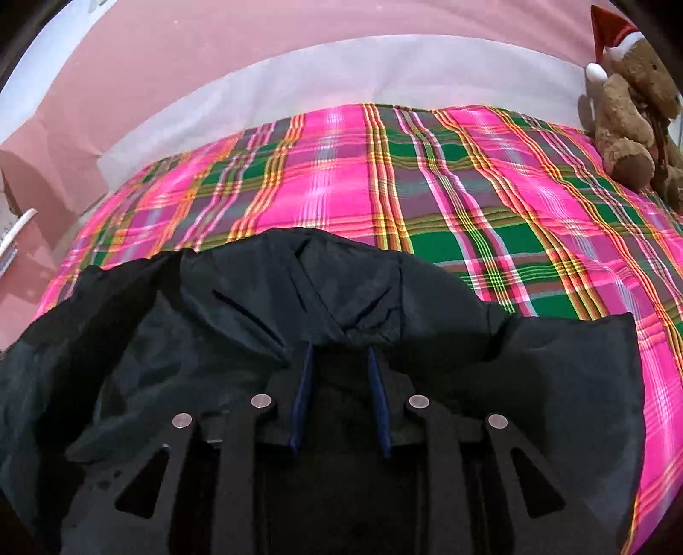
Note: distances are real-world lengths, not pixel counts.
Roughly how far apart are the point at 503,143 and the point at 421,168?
0.18 meters

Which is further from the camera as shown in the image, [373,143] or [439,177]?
[373,143]

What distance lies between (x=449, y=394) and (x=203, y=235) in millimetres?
271

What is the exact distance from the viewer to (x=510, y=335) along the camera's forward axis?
10.1 centimetres

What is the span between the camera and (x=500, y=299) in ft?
0.49

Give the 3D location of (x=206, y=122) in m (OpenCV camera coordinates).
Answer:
(-0.312, -0.387, 0.474)

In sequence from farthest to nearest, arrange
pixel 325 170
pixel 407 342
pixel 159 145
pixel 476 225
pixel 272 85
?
pixel 159 145, pixel 272 85, pixel 325 170, pixel 476 225, pixel 407 342

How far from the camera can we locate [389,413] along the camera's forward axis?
7.2 cm

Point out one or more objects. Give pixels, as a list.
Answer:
- jacket [256,308]

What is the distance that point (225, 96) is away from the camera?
1.407 ft

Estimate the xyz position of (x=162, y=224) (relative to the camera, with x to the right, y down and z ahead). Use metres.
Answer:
(-0.249, -0.088, 0.304)

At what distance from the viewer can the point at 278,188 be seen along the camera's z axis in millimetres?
288

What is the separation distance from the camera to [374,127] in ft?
1.20

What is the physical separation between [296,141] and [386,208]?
0.24m

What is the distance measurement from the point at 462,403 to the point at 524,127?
50.2 centimetres

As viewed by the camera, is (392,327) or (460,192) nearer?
(392,327)

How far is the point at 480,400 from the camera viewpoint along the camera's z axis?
0.307ft

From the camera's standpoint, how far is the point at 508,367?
0.09 meters
